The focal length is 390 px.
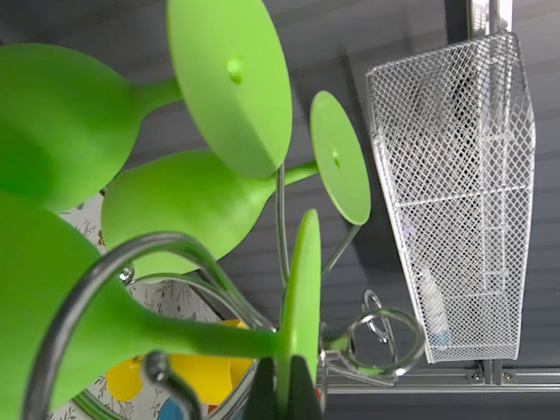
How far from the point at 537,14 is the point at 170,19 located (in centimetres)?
34.8

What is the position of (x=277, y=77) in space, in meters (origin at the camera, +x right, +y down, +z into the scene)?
(-0.001, -0.056, 0.170)

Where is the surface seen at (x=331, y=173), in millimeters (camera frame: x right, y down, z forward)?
(27, -19, 210)

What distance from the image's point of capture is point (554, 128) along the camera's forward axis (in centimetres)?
40.6

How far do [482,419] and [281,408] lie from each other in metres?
0.94

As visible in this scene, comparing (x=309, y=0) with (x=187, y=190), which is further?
(x=309, y=0)

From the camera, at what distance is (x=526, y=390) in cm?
83.9

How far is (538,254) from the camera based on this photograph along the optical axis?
0.56 metres

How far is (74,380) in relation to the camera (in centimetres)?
12.0

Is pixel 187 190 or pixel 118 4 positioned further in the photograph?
pixel 118 4

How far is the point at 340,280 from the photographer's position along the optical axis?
2.252 ft

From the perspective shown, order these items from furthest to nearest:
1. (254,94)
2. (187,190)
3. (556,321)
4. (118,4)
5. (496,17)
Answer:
(556,321), (118,4), (496,17), (187,190), (254,94)

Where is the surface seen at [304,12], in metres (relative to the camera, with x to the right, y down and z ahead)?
(0.022, -0.170, 0.344)

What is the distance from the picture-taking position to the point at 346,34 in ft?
1.17

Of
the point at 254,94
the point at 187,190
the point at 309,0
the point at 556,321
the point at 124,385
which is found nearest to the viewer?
the point at 254,94

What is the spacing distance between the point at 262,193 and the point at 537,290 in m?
0.57

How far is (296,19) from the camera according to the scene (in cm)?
35.0

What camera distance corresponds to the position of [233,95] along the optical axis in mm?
132

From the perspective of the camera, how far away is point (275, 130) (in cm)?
15.8

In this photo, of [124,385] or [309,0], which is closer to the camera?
[309,0]

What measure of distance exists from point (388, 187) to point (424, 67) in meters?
0.10

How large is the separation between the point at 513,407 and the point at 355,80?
0.77 meters

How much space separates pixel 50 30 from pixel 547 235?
64.3cm
